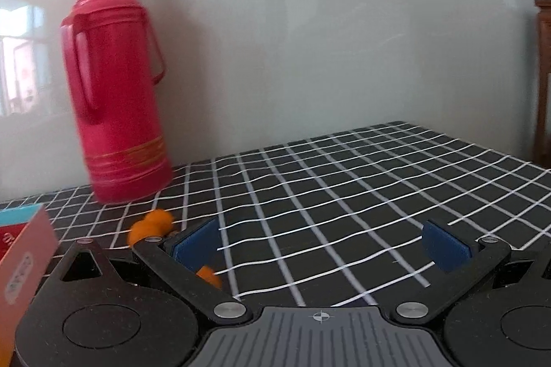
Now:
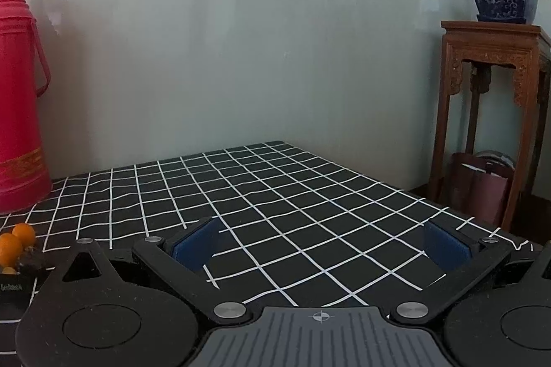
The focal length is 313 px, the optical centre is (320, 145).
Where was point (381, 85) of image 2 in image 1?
[486, 65]
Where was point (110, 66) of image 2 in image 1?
[229, 53]
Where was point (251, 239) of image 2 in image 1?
[410, 209]
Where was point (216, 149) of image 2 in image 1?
[343, 130]
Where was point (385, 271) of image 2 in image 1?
[537, 231]
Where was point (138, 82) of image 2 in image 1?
[259, 67]
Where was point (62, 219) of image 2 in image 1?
[196, 203]
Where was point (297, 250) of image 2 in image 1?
[456, 217]
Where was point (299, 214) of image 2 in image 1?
[446, 186]
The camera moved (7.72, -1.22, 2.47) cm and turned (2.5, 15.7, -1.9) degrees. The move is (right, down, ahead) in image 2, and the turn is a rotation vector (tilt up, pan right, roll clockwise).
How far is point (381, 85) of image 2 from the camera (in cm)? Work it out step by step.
In image 1: (486, 65)
Lens distortion: too large to triangulate
Depth ≈ 88.0 cm
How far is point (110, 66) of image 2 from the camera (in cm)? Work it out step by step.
In image 1: (229, 53)
Lens distortion: too large to triangulate
Depth ≈ 46.2 cm
